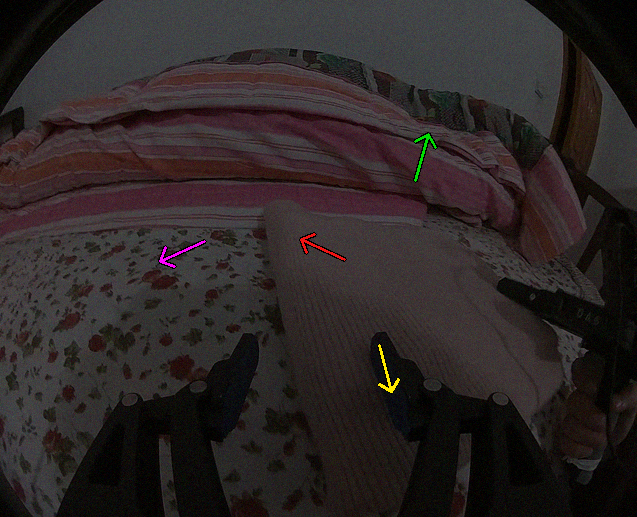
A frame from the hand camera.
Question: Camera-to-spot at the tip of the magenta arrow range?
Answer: approx. 21.6 cm

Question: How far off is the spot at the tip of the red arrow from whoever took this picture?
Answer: approx. 21.2 cm

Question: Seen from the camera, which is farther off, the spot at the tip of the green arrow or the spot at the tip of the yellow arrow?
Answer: the spot at the tip of the green arrow

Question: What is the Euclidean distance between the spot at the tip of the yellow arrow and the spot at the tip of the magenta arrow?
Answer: approx. 23.7 cm

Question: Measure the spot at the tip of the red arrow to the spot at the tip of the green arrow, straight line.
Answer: approx. 34.2 cm

